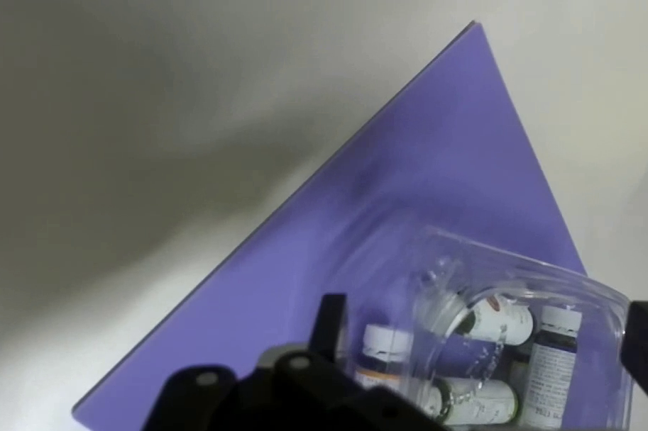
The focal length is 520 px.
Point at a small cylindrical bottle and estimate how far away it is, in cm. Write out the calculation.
Location: (384, 356)
Edge pixels: (361, 353), (406, 365)
Size in pixels = √((406 − 361)² + (365 − 353)²) = 47 px
Real size ≈ 2.2 cm
Depth = focal length × real size / size in pixels = 520 × 2.2 / 47 = 24.3 cm
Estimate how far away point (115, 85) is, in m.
0.177
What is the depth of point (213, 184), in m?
0.201
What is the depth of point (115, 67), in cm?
17.6
